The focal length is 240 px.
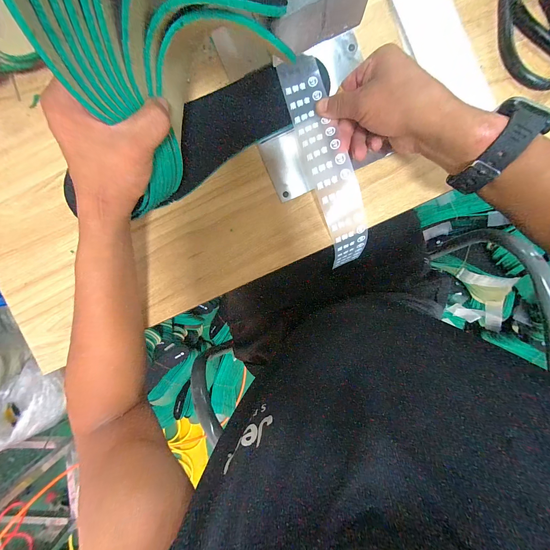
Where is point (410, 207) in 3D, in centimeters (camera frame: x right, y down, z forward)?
(15.8, -7.8, 28.0)

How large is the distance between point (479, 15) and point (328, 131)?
0.207 meters

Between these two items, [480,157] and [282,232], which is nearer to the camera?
[480,157]

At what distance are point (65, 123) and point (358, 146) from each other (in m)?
0.247

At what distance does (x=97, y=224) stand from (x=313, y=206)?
212 mm

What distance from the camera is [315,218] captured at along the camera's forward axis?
28.4 cm

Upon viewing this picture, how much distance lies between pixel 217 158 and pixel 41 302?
0.286 m

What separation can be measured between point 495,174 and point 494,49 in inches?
7.06

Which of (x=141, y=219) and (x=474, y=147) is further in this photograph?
(x=141, y=219)

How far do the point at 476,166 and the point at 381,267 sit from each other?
276 mm

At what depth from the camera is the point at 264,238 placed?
0.949 feet

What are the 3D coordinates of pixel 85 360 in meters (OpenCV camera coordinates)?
(-0.186, 0.085, 0.237)

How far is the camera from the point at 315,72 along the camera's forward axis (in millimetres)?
263

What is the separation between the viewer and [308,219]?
0.934 feet

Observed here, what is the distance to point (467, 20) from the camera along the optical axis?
0.857 feet

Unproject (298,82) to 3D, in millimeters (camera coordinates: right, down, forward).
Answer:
(26, -213, 267)

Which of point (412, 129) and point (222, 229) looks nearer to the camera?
point (412, 129)

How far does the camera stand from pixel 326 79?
26.5 cm

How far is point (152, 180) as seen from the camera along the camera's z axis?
22.0 centimetres

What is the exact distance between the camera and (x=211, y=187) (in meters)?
0.285

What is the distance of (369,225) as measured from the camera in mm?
282

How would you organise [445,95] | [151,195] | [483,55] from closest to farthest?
1. [445,95]
2. [151,195]
3. [483,55]

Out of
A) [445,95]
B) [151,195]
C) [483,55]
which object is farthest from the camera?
[483,55]
